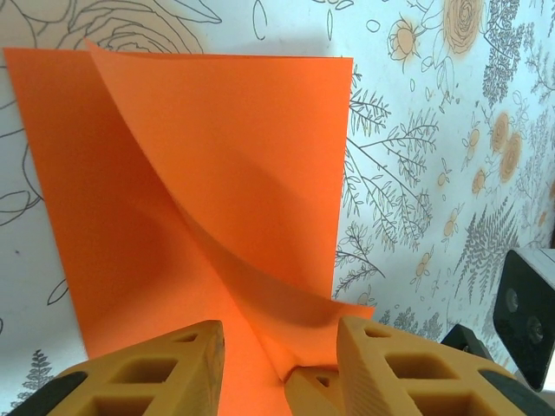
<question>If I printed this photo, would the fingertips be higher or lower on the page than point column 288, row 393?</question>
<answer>higher</answer>
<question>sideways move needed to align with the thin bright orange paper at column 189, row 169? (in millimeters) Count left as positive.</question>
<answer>+26</answer>
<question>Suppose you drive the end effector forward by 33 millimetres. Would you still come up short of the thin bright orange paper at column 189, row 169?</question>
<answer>no</answer>
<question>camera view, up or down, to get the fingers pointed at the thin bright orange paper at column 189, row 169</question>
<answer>up</answer>
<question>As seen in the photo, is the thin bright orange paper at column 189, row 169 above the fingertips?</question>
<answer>yes</answer>
